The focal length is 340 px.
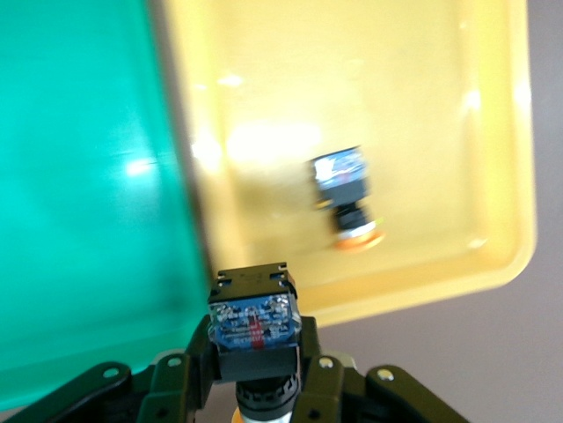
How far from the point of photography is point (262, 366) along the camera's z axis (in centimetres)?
13.9

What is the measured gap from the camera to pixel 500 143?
11.41 inches

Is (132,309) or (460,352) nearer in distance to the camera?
(132,309)

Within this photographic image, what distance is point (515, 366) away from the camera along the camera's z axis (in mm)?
334

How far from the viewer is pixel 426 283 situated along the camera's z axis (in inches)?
11.43

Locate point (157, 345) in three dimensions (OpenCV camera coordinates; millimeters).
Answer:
(-101, 107, 272)

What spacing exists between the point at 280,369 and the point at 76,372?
0.20m

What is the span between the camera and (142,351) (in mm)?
269

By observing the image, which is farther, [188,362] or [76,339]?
[76,339]

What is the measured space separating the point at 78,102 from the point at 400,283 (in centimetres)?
29.4

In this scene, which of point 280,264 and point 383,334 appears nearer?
point 280,264

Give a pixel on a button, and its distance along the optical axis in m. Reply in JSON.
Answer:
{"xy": [253, 323], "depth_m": 0.136}

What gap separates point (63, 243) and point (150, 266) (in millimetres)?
68

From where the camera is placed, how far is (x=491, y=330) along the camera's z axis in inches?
12.81

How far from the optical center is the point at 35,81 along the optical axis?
0.25 m

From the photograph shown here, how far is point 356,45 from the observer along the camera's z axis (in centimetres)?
27.6

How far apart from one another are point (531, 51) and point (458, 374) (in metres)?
0.30

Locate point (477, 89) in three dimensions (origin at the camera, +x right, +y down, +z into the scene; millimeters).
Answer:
(168, -107, 293)
